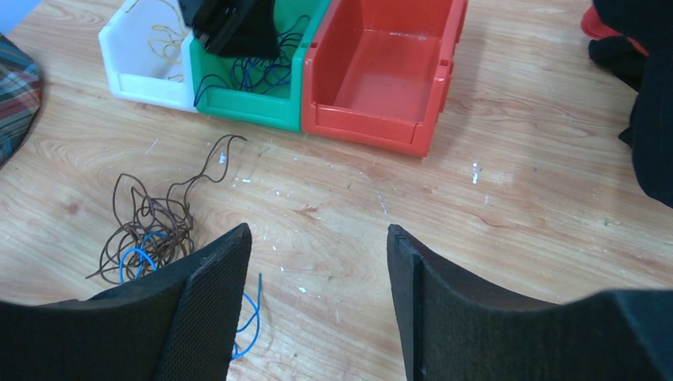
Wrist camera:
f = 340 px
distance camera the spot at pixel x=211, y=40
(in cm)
27.7
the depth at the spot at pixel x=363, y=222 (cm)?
30.7
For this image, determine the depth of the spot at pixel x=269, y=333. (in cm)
27.8
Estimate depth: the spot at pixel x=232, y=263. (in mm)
121
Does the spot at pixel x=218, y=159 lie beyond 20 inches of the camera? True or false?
False.
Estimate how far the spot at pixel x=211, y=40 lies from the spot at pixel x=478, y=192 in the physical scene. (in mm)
261
